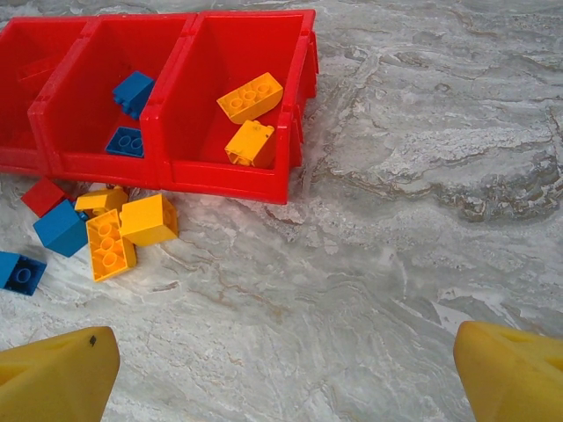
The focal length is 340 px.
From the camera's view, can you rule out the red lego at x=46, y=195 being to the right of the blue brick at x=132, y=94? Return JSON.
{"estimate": "yes"}

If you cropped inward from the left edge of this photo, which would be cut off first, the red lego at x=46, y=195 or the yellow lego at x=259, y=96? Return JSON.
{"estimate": "the red lego"}

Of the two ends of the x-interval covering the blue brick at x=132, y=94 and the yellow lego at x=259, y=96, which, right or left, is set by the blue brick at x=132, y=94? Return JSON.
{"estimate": "left"}

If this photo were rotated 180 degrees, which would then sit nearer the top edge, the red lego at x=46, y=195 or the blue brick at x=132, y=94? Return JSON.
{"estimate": "the red lego"}

